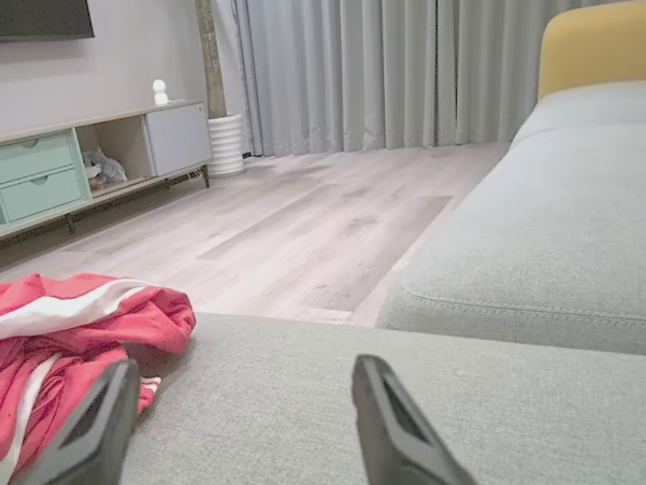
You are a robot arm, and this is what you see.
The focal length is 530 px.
**How far off is the spot at pixel 456,103 from whoever took this picture, in feet? Answer in a sentence.**
Along the camera's viewing axis, the spot at pixel 456,103 is 11.8 ft out.

**Point to a TV cabinet, then give the depth in feet.**
2,182, 6.4 ft

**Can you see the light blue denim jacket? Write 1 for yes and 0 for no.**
0

**How far does the garment at 2,375 sit from the spot at pixel 582,228, in feet? Answer in a sentence.**
The real-world distance between the spot at pixel 582,228 and the garment at 2,375 is approximately 2.0 ft.

**Which is further off, the spot at pixel 645,126 or the spot at pixel 79,100? Answer in a sentence.**
Between the spot at pixel 645,126 and the spot at pixel 79,100, the greater distance from the camera belongs to the spot at pixel 79,100.

